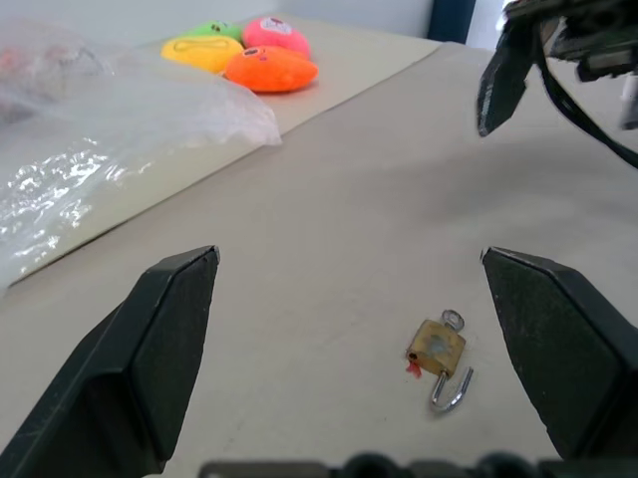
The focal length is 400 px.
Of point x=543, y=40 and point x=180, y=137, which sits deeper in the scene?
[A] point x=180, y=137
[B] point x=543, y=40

[A] point x=180, y=137

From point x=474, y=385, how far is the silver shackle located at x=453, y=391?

0.011 m

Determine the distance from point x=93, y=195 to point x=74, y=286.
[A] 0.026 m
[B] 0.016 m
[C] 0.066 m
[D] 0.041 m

[C] 0.066 m

